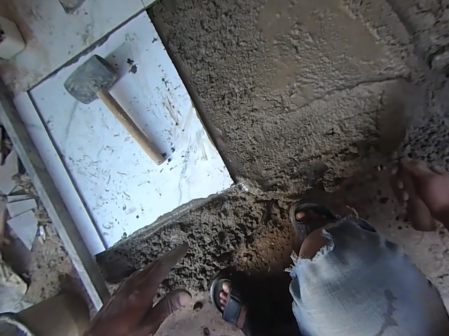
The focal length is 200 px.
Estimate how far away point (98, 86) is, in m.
0.449
